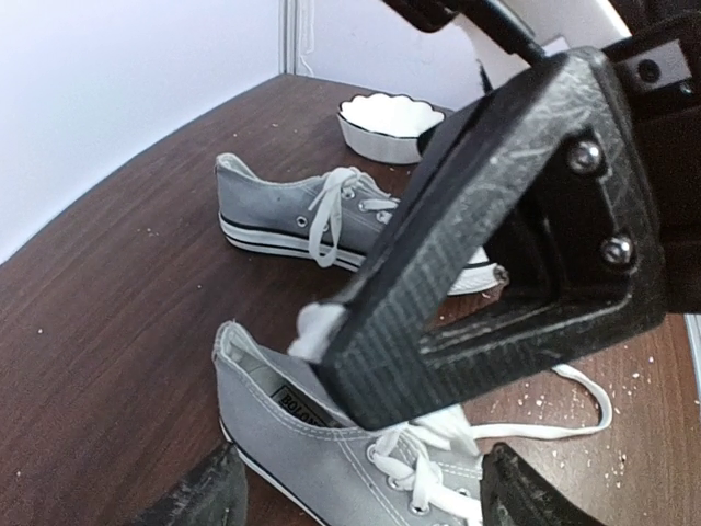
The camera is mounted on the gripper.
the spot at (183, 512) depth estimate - 59 millimetres
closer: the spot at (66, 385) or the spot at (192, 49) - The spot at (66, 385)
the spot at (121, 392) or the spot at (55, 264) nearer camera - The spot at (121, 392)
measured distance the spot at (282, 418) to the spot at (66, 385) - 188 millimetres
